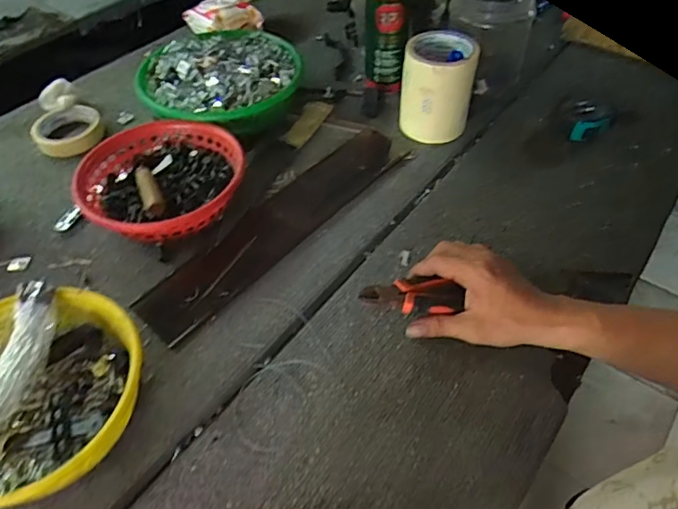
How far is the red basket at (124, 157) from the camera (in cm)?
63.3
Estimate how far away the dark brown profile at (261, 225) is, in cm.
63.0
